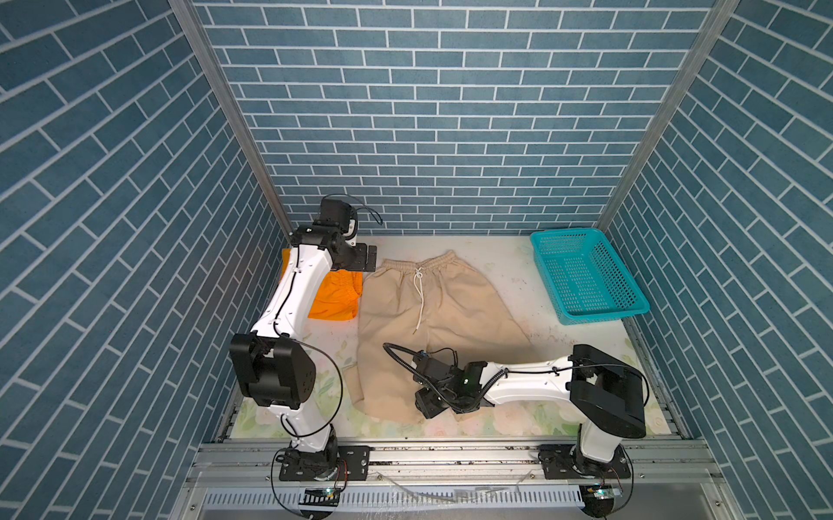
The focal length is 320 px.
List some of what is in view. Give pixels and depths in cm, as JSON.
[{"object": "teal plastic basket", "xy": [585, 283], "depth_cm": 110.7}, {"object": "aluminium base rail", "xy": [687, 462], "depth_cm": 76.6}, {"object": "white vented cable duct", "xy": [375, 499], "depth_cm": 71.0}]
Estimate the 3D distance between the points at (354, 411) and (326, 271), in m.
0.446
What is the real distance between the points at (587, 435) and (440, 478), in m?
0.362
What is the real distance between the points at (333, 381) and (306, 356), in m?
0.428
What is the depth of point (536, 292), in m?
1.085
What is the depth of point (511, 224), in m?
1.249
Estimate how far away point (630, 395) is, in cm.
47.4
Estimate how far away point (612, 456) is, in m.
0.612
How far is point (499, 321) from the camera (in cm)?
99.7
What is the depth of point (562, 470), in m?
0.739
